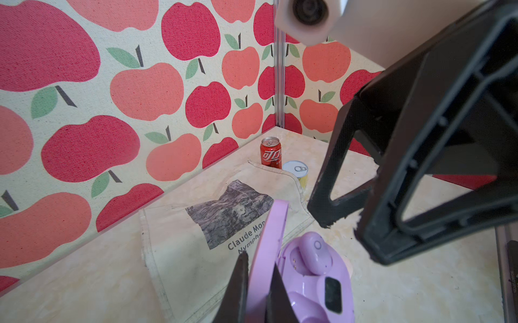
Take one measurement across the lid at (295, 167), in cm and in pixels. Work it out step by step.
Physical size ≈ 6.8 cm
Edges: (286, 162), (306, 173)
Size in the image = sqrt((306 - 286)^2 + (173 - 162)^2) = 23 px
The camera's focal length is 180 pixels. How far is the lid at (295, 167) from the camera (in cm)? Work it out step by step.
Depth = focal length * physical size / size in the image = 180 * 6.8 / 23 = 53.2 cm
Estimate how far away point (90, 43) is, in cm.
39.4
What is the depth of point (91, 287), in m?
0.37
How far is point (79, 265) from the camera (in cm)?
40.8
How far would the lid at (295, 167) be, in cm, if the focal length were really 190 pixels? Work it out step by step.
Depth = focal length * physical size / size in the image = 190 * 6.8 / 23 = 56.2 cm
